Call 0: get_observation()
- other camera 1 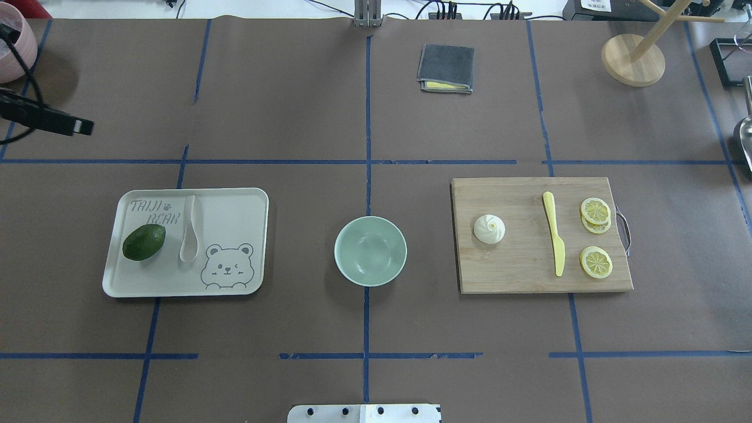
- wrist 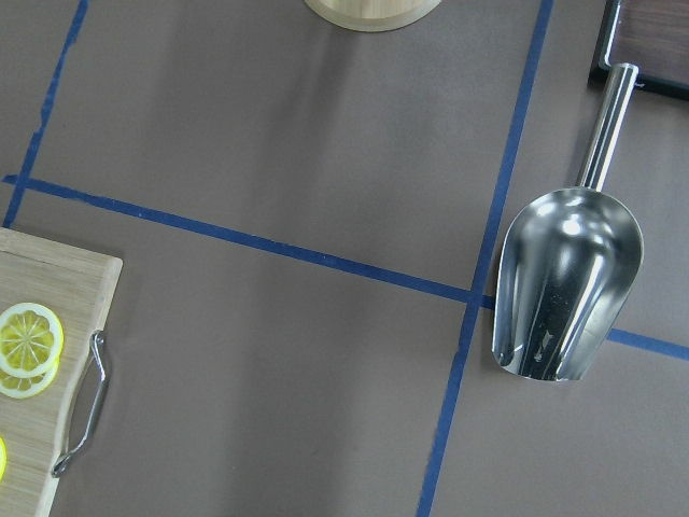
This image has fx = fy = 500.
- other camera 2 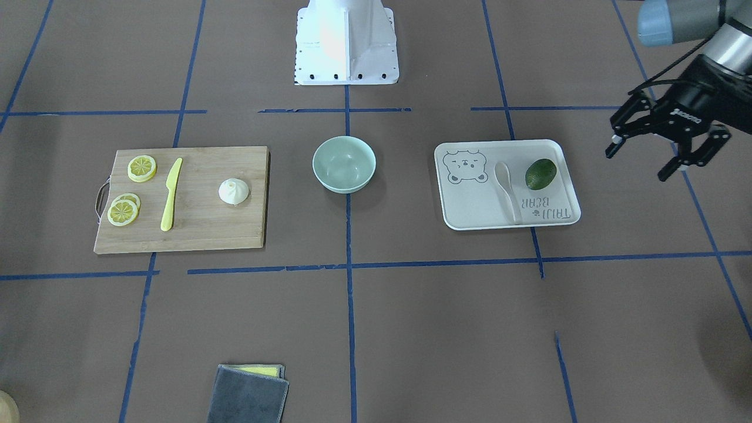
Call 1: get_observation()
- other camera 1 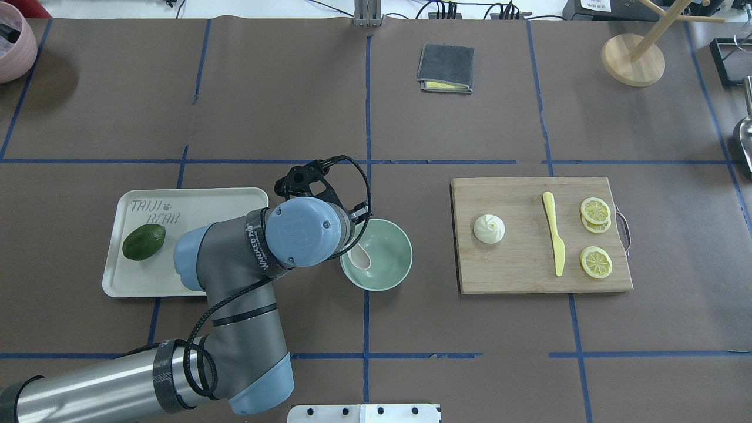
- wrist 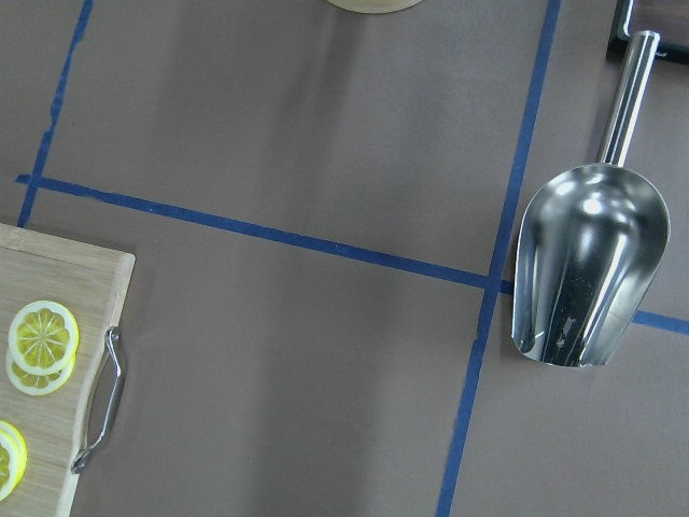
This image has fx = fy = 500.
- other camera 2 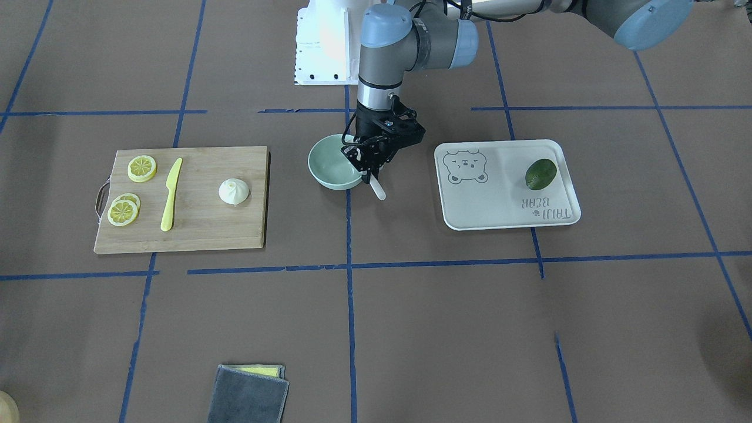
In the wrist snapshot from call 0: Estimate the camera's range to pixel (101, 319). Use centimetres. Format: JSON {"answer_cm": 40.7}
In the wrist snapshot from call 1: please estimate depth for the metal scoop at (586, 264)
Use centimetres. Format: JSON {"answer_cm": 35.1}
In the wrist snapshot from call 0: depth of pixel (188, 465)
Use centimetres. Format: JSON {"answer_cm": 39.8}
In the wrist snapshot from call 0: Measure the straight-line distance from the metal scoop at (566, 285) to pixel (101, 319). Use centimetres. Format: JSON {"answer_cm": 36.6}
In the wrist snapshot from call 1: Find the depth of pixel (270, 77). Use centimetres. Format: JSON {"answer_cm": 42.4}
